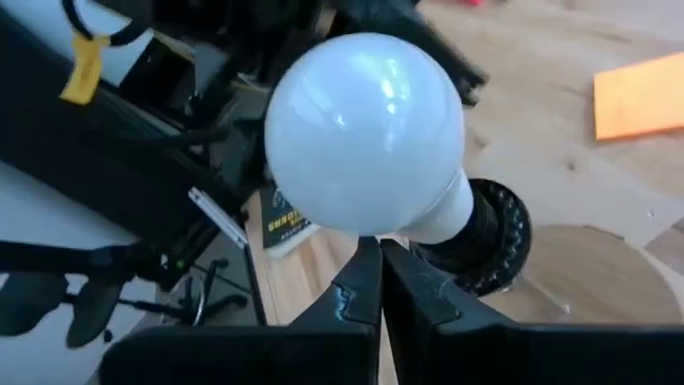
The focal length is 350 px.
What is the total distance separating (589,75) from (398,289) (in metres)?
0.393

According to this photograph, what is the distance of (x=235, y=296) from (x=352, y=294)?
2.077m

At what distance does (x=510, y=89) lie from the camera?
412 mm

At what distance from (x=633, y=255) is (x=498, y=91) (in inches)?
9.24

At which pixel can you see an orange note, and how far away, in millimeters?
(639, 96), 310 millimeters

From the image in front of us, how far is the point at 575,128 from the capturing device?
0.342 m

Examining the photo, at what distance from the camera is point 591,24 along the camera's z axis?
37.8 centimetres

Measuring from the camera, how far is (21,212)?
87.04 inches

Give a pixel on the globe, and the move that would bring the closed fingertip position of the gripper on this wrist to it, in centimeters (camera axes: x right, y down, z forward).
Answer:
(363,135), offset (-0.7, -3.3, -2.4)

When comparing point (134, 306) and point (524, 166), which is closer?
point (524, 166)

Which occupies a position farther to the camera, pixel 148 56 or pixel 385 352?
pixel 148 56

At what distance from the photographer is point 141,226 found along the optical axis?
269.3 centimetres

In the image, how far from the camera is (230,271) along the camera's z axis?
206.7 cm

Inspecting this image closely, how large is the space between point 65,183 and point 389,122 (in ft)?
9.640

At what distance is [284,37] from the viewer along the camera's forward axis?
0.149 meters

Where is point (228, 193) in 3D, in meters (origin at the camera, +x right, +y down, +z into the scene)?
(-0.249, -0.003, 0.712)

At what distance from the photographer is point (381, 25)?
0.133 meters

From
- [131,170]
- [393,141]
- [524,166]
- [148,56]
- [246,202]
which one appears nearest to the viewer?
[393,141]

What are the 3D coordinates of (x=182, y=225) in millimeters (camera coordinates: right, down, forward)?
(-368, 67, 759)
